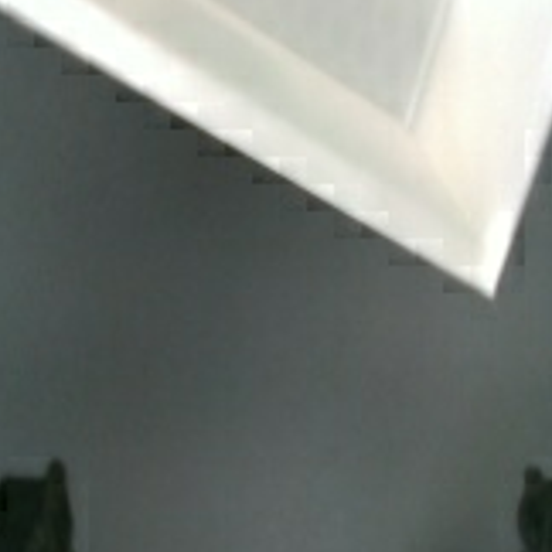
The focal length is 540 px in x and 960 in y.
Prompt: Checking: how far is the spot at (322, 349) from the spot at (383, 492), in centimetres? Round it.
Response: 3

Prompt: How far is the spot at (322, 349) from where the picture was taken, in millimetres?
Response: 147

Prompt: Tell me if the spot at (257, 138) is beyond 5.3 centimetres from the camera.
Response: Yes.

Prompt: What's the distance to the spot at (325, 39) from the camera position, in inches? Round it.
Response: 5

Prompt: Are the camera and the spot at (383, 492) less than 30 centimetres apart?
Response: Yes.

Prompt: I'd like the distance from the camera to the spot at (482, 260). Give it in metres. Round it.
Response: 0.10

